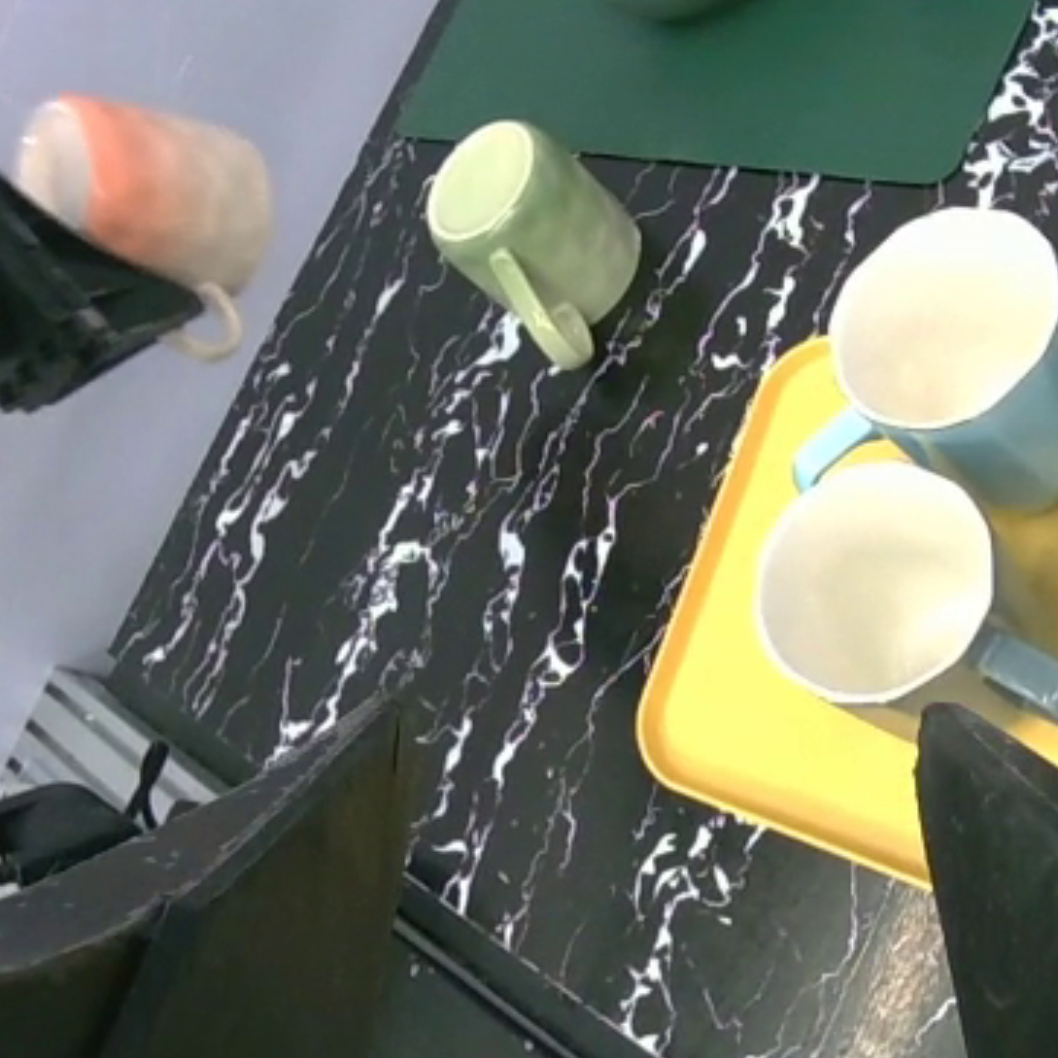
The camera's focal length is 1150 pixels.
1. To move the view from the handle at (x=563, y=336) over to the orange-lined mug at (x=161, y=187), should the frame pan left or right?
Left
2. Where would the white mug at (x=881, y=613) land, top or bottom, once the image is given a quarter-turn clockwise?
Bottom
3. After turning the printed photo 360 degrees, which side of the handle is the white mug at (x=881, y=613) on, right or left?
Right
4. Which of the handle or the white mug at (x=881, y=613) would a wiper moving upward from the image's bottom border reach sooner?
The white mug
5. Would `dist(the handle) > dist(the white mug at (x=881, y=613))` evaluate to true, with dist measured from the camera?
Yes
6. If a radar at the camera scanned the scene, which of the handle or the white mug at (x=881, y=613) would give the longer echo delay?
The handle
